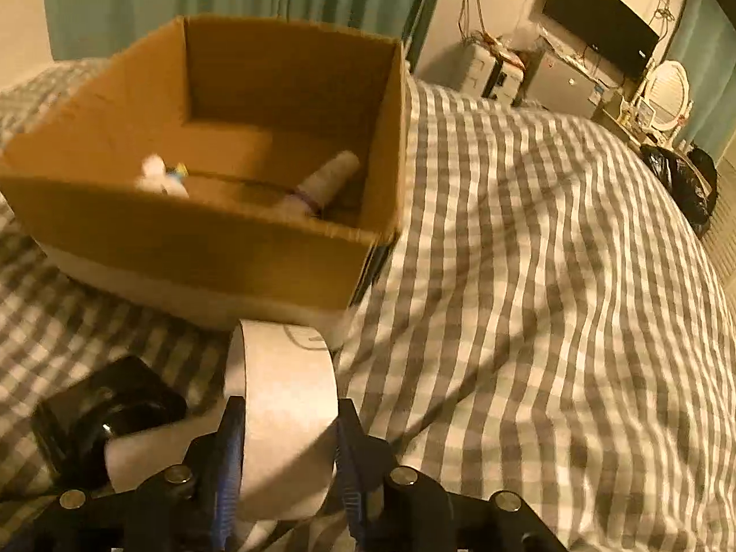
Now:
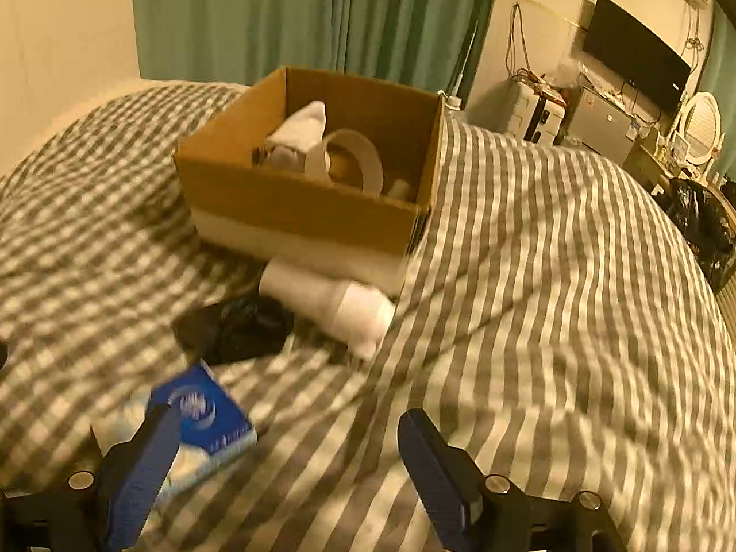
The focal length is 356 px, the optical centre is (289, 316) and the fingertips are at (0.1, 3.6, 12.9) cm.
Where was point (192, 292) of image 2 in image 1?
[57, 358]
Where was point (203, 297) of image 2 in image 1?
[70, 366]
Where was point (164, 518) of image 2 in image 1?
out of view
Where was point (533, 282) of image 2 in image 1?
[536, 308]
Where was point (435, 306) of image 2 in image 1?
[398, 355]
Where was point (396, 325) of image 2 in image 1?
[341, 389]
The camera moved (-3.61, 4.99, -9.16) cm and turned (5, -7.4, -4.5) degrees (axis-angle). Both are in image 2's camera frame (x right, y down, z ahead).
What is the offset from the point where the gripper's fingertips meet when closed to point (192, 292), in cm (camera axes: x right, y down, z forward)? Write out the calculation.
In image 1: (57, 358)
Lens distortion: too large to triangulate
Estimated depth ~ 28.5 cm
Right of the camera ~ -8.0 cm
Down from the camera ~ -2.0 cm
Offset = (right, down, depth) - fingertips = (-8.0, -2.0, 28.5) - (0.1, 3.6, 12.9) = (-8.1, -5.6, 15.6) cm
If I closed now, would that point be between the fingertips? no
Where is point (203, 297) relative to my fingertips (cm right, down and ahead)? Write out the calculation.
In image 1: (70, 366)
Lens distortion: too large to triangulate
Estimated depth ~ 28.0 cm
Right of the camera = (x - centre x) * depth / focal length = (203 - 289) * 28.0 / 356 = -6.8 cm
Down from the camera = (y - centre y) * depth / focal length = (297 - 316) * 28.0 / 356 = -1.5 cm
Offset = (right, down, depth) - fingertips = (-6.8, -1.5, 28.0) - (0.1, 3.6, 12.9) = (-6.9, -5.1, 15.1) cm
If I closed now, would that point be between the fingertips? no
